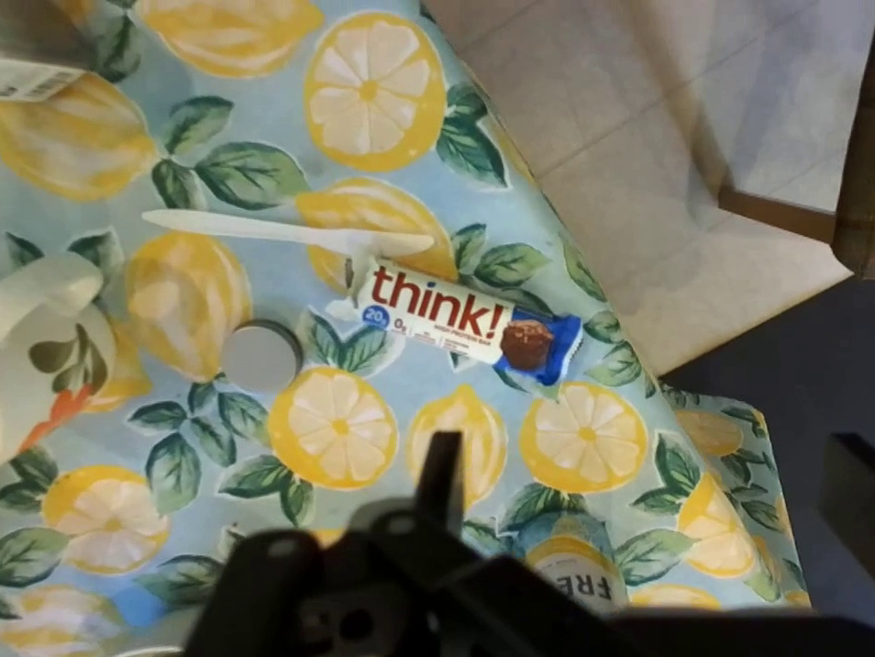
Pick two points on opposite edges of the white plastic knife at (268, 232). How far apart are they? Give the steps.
Real size ≈ 15.1 cm
Edge pixels: (144, 219), (425, 249)
Apparent size = √((425 − 144)² + (249 − 219)²) = 283 px
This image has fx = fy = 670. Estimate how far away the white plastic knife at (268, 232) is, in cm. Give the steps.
Distance from the camera = focal length × real size / apparent size = 670 × 15.1 / 283 = 35.7 cm
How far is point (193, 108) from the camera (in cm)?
34.4
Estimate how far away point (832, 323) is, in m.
1.212
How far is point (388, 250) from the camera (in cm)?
37.3
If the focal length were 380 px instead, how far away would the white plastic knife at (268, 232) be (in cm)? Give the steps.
Distance from the camera = focal length × real size / apparent size = 380 × 15.1 / 283 = 20.3 cm
